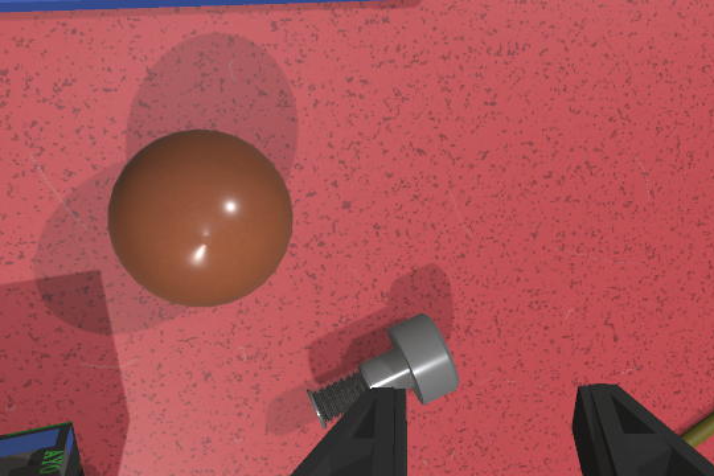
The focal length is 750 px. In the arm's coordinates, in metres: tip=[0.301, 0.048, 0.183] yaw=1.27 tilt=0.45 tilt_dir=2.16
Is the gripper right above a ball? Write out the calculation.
Ball: pixel (200, 218)
Where the gripper would land: (336, 228)
Gap right in the image ≈ -0.035 m
Gap up in the image ≈ 0.014 m
Image right, in the arm's axes = (cos(yaw), sin(yaw)) = (cos(1.27), sin(1.27)) = (0.296, 0.955)
Image up, in the arm's axes = (-sin(yaw), cos(yaw)) = (-0.955, 0.296)
Move = gap right × image right + gap up × image up = -0.035 × (0.296, 0.955) + 0.014 × (-0.955, 0.296) = (-0.024, -0.029) m
New position = tip + move = (0.301, 0.048) + (-0.024, -0.029) = (0.277, 0.019) m
Length of the move = √((-0.024)² + (-0.029)²) = 0.038 m
Lined up (within 0.02 m)? 0.038 ≥ 0.02, so no
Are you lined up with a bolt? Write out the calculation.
Bolt: pixel (396, 368)
Where the gripper would land: (336, 228)
Gap right in the image ≈ 0.011 m
Gap up in the image ≈ -0.035 m
Image right, in the arm's axes = (cos(yaw), sin(yaw)) = (cos(1.27), sin(1.27)) = (0.296, 0.955)
Image up, in the arm's axes = (-sin(yaw), cos(yaw)) = (-0.955, 0.296)
Move = gap right × image right + gap up × image up = 0.011 × (0.296, 0.955) + (-0.035) × (-0.955, 0.296) = (0.037, 0.000) m
New position = tip + move = (0.301, 0.048) + (0.037, 0.000) = (0.338, 0.048) m
Length of the move = √(0.037² + 0.000²) = 0.037 m
Lined up (within 0.02 m)? 0.037 ≥ 0.02, so no
